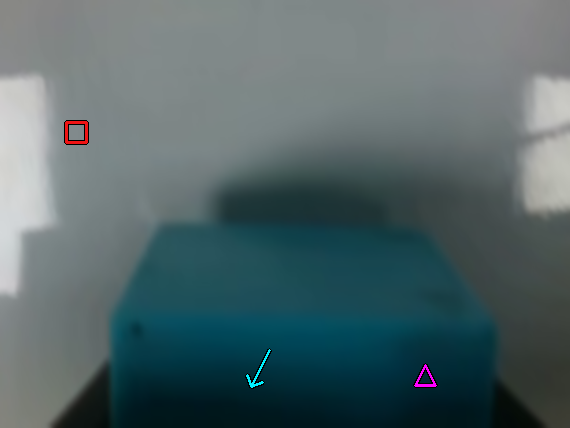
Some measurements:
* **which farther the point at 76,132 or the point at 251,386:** the point at 76,132
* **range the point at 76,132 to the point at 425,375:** 7 centimeters
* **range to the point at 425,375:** 7 centimeters
